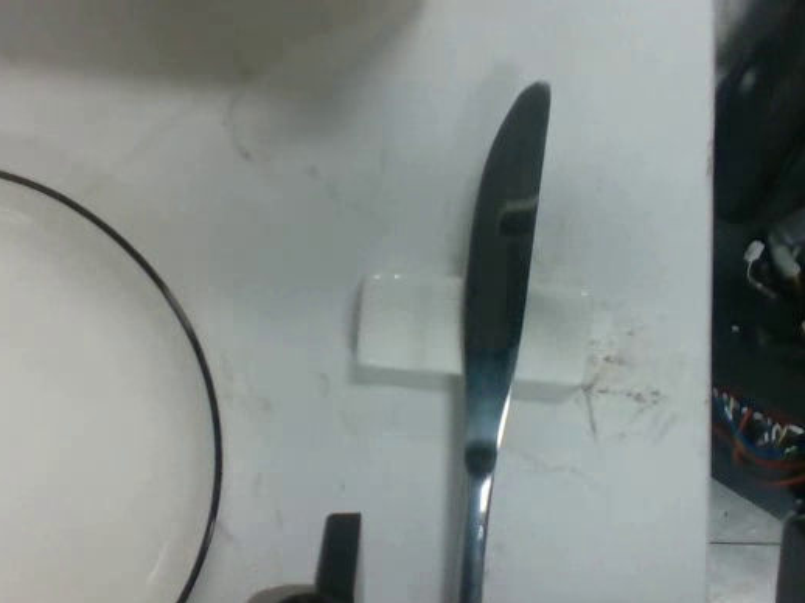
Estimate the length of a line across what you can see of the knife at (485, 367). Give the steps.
True size ≈ 1.8 cm
Endpoints: (461, 364), (515, 371)
Size in pixels = sqrt((515 - 461)^2 + (371 - 364)^2) = 54 px
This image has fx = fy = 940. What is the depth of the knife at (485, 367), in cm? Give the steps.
Depth = focal length * true size / size in pixels = 940 * 1.8 / 54 = 31.3 cm
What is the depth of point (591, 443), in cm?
30.8
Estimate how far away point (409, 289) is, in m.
0.301
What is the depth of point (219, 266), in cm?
31.7
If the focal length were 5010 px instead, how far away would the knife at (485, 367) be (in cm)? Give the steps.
Depth = focal length * true size / size in pixels = 5010 * 1.8 / 54 = 167.0 cm
